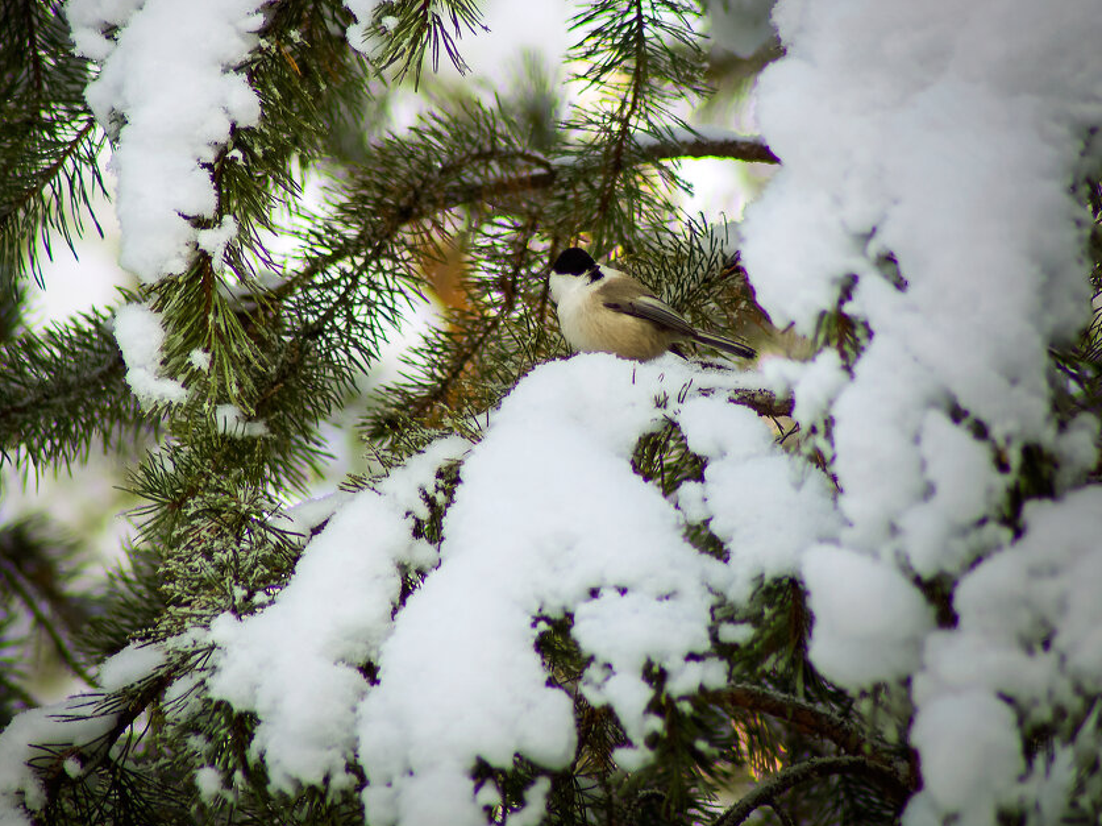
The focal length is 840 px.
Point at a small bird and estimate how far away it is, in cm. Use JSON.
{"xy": [620, 311], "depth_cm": 48.0}
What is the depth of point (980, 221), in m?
0.244
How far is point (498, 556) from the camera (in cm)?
29.3
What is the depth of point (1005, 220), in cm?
24.2
